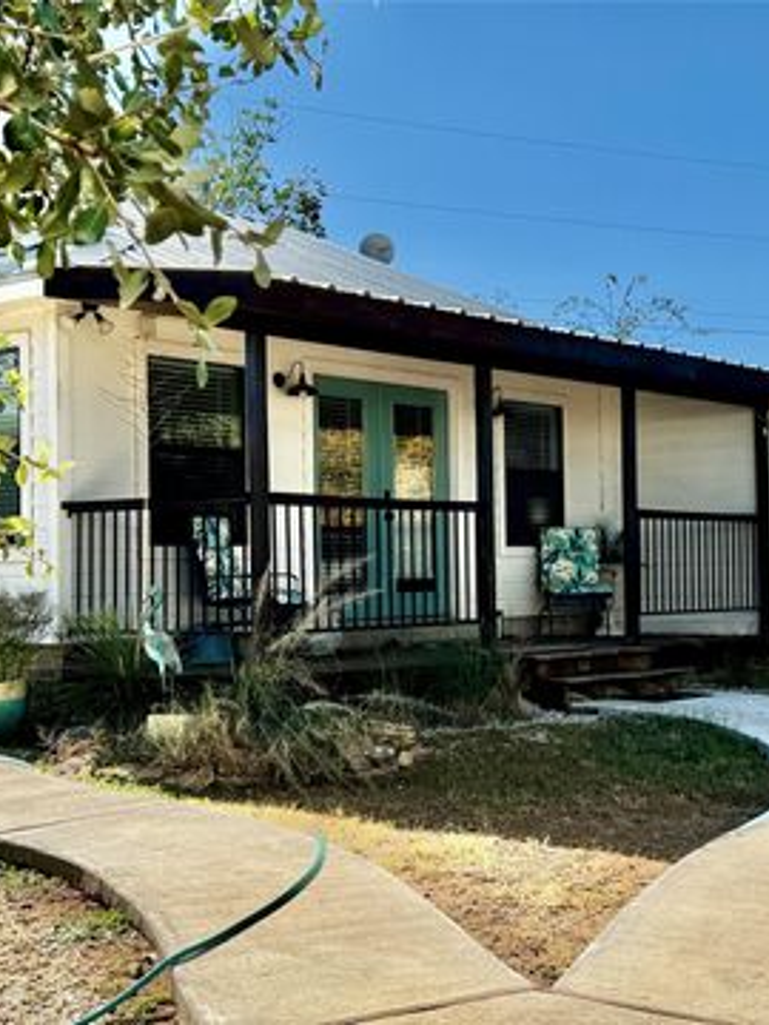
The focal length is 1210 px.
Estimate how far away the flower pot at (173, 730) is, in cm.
603.9
